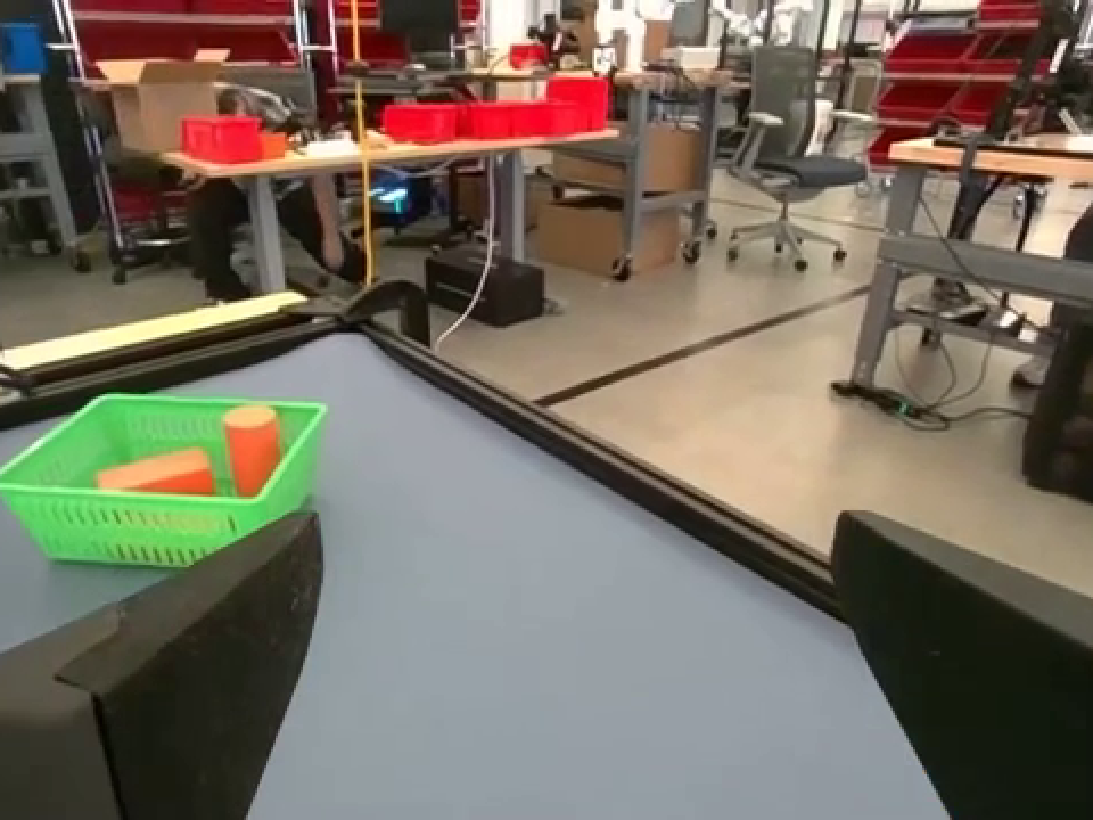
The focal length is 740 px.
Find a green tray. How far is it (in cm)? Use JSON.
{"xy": [89, 525], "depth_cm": 38.1}
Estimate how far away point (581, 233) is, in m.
3.798
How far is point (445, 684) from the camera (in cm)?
32.7
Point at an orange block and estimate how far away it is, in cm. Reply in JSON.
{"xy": [176, 470], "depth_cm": 43.2}
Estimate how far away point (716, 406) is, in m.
2.466
